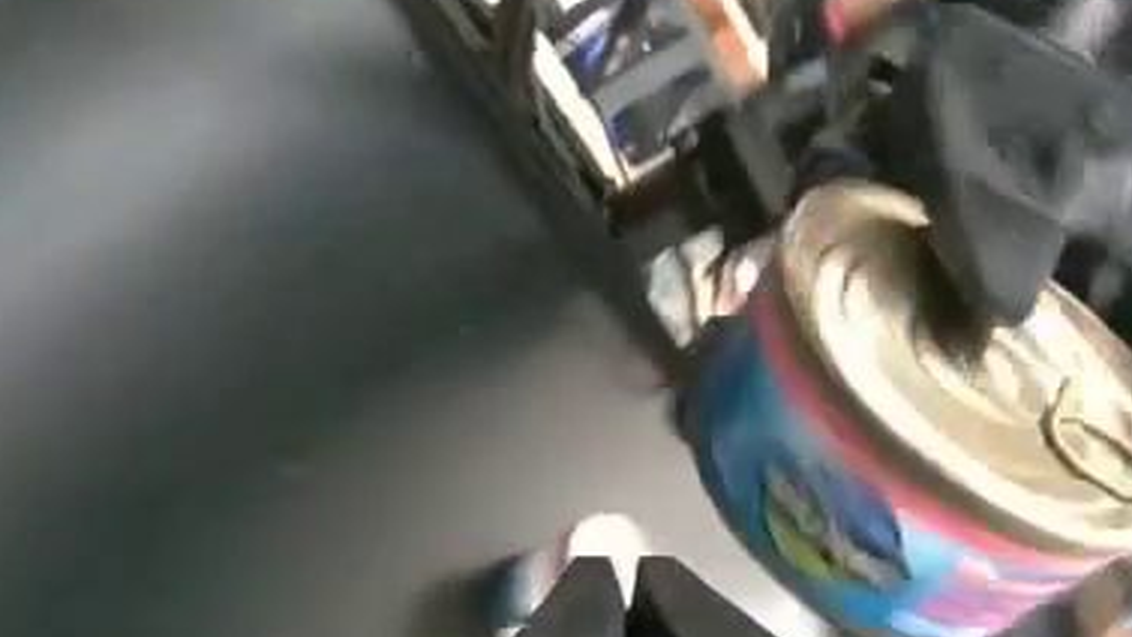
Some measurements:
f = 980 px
Operator: Looking at the can, how wide is it? [inches] Roughly is fine. Write numbers in words.
Robot: three inches
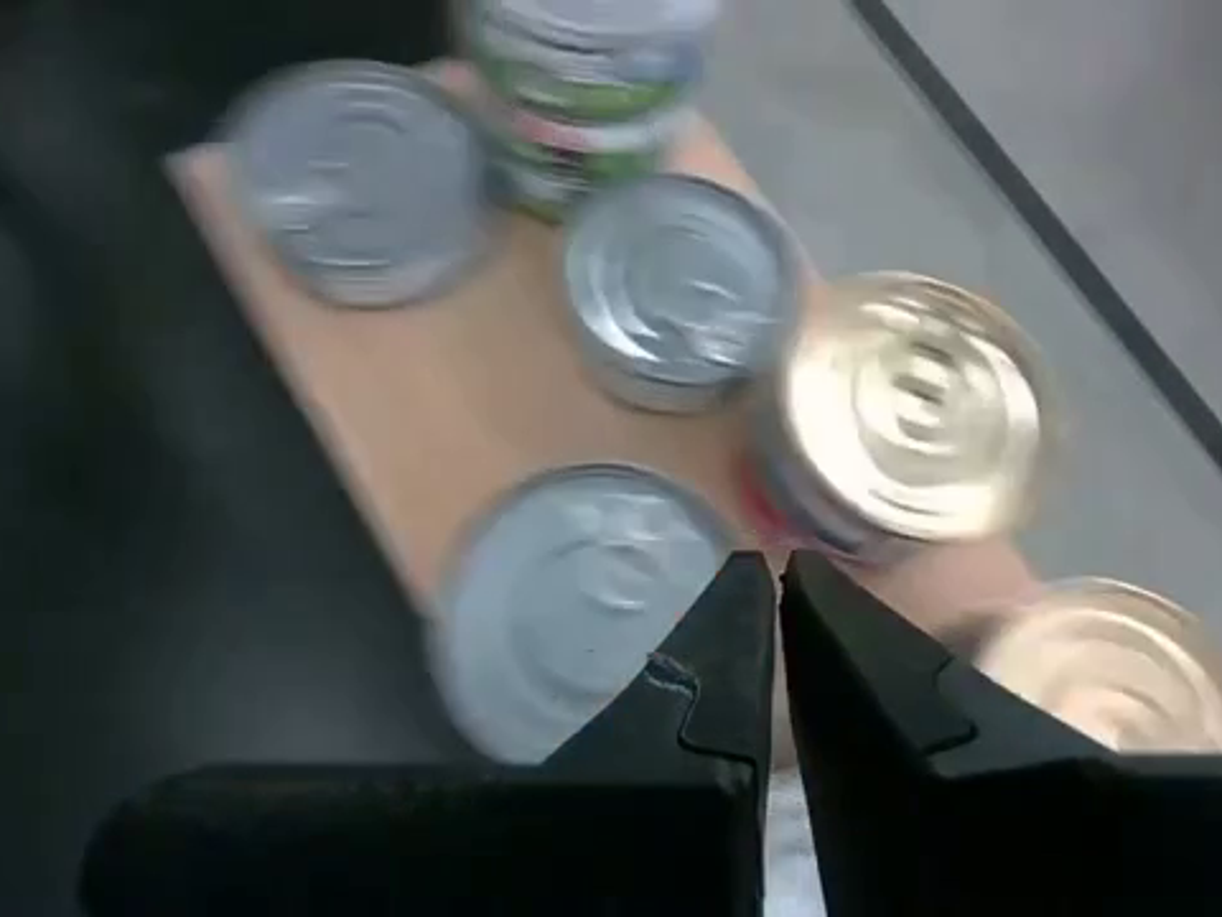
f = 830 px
Operator: Looking at the top can located at (915, 390), how wide is it? [inches] Roughly is fine. Write numbers in words.
Robot: three inches
